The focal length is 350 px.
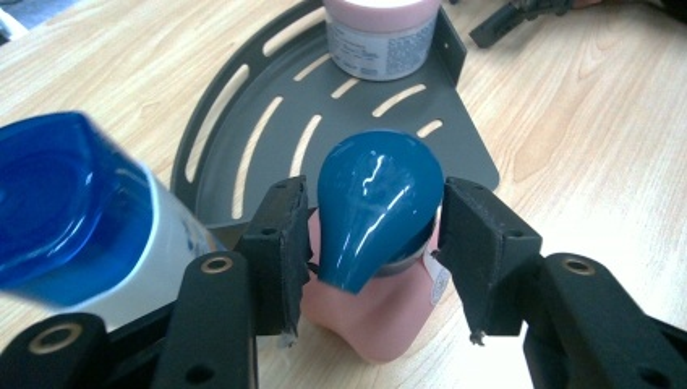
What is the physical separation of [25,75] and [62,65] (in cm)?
3.3

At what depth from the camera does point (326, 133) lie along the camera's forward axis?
11.15 inches

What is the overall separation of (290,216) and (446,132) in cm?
22.1

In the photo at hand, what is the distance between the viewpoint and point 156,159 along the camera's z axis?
0.278 meters

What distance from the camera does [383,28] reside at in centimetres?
25.8

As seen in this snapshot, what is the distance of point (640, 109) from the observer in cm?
28.5

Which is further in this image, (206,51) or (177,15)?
(177,15)

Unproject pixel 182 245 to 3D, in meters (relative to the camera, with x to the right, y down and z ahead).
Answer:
(-0.049, 0.015, 0.106)

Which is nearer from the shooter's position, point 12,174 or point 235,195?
point 12,174

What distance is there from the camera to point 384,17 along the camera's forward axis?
0.250 meters

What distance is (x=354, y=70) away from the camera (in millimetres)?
301

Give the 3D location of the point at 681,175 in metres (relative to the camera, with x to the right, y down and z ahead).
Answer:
(0.247, -0.014, 0.256)

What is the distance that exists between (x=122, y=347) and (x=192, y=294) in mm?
16

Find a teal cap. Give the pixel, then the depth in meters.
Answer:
(376, 201), 0.095 meters

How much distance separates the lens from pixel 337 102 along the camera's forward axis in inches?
11.73

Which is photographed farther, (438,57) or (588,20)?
(588,20)

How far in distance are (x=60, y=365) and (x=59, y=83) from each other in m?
0.376

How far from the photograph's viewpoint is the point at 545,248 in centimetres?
23.4
